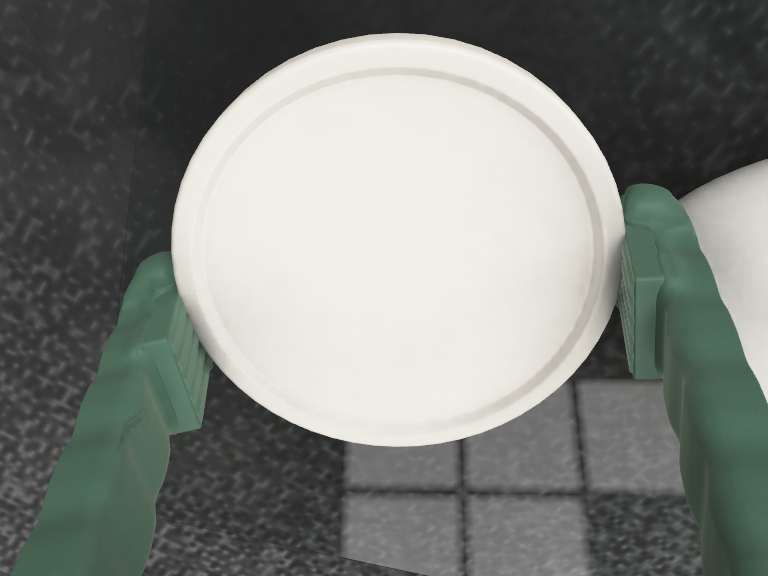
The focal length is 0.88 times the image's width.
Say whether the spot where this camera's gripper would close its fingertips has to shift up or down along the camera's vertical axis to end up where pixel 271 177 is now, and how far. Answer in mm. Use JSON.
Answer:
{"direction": "up", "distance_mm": 21}

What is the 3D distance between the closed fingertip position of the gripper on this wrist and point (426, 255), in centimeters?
2.2

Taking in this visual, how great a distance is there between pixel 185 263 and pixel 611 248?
0.10m

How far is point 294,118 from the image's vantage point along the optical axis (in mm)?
141

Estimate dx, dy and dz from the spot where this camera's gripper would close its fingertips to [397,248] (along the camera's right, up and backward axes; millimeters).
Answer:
(-2, 6, 22)

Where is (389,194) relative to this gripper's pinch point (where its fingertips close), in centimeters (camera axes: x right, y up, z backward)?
(-0.4, 1.8, 2.8)

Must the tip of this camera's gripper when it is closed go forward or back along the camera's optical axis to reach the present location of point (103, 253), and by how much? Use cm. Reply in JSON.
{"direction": "forward", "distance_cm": 4.0}

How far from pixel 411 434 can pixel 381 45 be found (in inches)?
3.88

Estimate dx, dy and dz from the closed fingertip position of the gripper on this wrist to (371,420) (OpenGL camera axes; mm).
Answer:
(-8, -38, -3)

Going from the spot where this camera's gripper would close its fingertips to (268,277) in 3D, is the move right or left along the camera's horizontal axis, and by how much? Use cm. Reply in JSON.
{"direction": "left", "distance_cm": 3.2}

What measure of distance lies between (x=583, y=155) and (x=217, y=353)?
0.10 metres

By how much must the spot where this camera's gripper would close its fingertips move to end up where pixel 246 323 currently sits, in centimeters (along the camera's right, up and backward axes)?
(-3.8, -1.2, 1.1)

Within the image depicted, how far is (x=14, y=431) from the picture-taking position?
25.4 centimetres

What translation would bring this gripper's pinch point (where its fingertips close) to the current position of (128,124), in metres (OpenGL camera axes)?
(-0.079, 0.044, -0.019)

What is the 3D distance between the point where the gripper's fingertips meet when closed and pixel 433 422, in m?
0.04

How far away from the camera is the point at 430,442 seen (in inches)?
7.10

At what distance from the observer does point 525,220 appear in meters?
0.15

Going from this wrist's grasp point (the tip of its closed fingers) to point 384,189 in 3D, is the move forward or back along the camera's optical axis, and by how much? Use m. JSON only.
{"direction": "back", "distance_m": 0.029}

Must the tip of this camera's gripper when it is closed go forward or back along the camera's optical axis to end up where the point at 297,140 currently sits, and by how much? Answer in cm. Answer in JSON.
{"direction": "back", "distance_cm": 3.4}

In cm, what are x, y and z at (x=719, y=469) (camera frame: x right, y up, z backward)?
(4.5, -2.4, -9.1)
